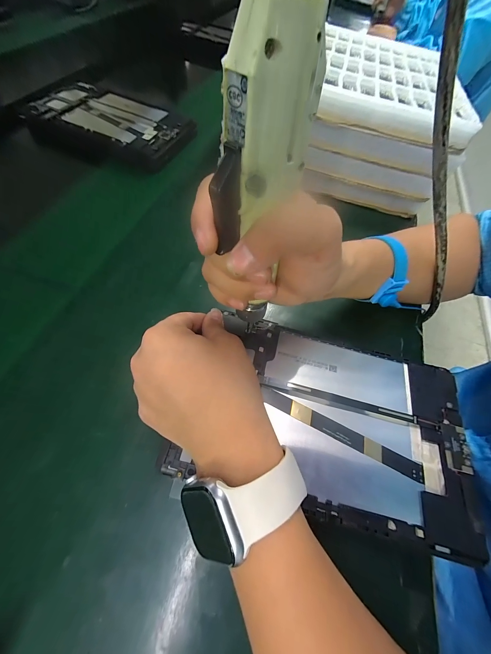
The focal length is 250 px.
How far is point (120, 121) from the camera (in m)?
0.427
